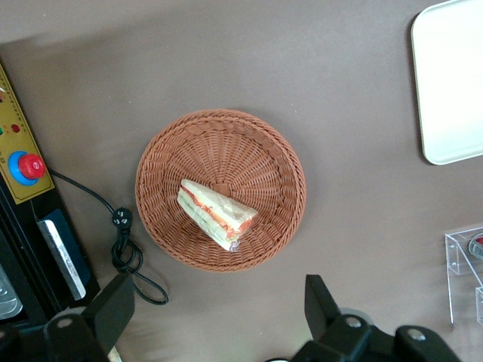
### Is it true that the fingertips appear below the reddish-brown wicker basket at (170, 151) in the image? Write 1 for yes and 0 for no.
1.

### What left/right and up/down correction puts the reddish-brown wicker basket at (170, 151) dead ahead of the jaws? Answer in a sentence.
In the wrist camera view, aligning the jaws with the reddish-brown wicker basket takes a move of 4.5 inches to the left and 2.1 inches up.

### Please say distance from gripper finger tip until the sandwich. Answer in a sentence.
The separation between the fingertips and the sandwich measures 11.8 inches.

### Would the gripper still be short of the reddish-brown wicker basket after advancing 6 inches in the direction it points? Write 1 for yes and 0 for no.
1

